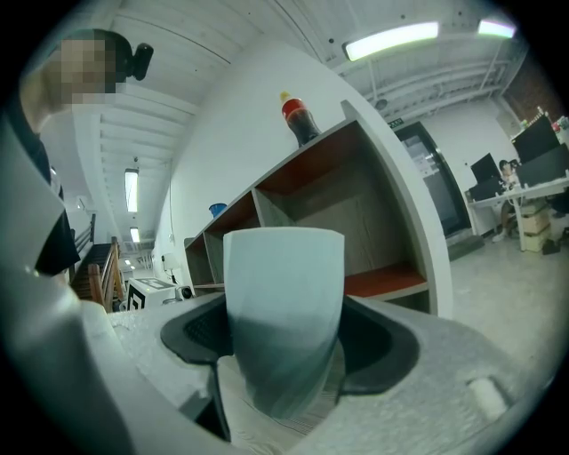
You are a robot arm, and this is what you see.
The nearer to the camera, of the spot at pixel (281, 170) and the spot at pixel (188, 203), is the spot at pixel (281, 170).
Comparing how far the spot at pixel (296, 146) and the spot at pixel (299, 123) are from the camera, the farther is the spot at pixel (296, 146).
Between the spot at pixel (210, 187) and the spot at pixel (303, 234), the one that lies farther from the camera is the spot at pixel (210, 187).
